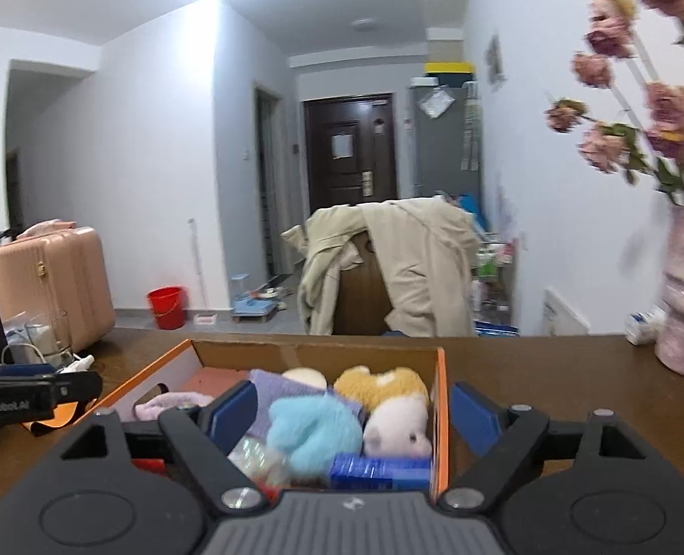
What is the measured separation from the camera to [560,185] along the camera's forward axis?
1148mm

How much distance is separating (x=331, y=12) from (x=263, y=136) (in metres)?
1.473

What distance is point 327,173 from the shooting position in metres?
4.682

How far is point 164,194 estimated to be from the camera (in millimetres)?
2776

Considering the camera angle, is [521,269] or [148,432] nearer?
[148,432]

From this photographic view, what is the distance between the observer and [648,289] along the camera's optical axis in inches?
24.10

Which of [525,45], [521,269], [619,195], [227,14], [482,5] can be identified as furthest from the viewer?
[227,14]

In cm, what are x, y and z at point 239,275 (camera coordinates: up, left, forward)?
(2.0, 85.5, 308.9)

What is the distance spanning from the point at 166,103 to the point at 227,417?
3184 millimetres

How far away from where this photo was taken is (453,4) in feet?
8.030

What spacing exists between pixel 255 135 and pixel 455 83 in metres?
1.863

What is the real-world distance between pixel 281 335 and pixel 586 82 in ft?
2.223

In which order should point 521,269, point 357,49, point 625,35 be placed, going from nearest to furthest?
point 625,35
point 521,269
point 357,49

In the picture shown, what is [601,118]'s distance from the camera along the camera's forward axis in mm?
761

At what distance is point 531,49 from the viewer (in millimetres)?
1204

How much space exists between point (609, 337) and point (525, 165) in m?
1.263

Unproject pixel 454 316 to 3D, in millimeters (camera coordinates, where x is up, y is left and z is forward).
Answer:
(-109, -315, 1026)

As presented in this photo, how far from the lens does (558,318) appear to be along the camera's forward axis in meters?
1.169

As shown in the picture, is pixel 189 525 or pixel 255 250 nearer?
pixel 189 525

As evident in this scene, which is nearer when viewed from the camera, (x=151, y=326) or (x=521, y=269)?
(x=521, y=269)

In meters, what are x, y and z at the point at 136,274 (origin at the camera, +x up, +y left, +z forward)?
(0.046, 1.821, 3.005)

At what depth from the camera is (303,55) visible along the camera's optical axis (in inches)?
160.64

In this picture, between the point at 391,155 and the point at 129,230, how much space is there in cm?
309.2
